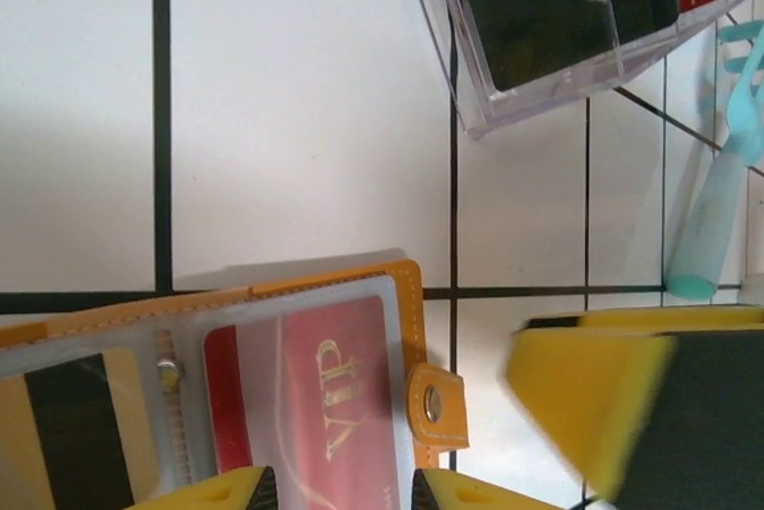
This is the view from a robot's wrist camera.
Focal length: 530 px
> Toward which side of the frame must the red card near (305, 373) be moved to get to the card holder near (134, 440)? Select left or right.
A: right
B: left
B
> The blue fork near (694, 270) left of the jaws?
A: Yes
B: No
B
> If the gripper picked up the blue fork near (694, 270), would it bring it closer to the camera or farther from the camera to place it at the red card near (305, 373)?
A: closer
B: farther
A
> When the blue fork near (694, 270) is moved to the red card near (305, 373), is the motion up or down in the image?
A: up
B: down
B
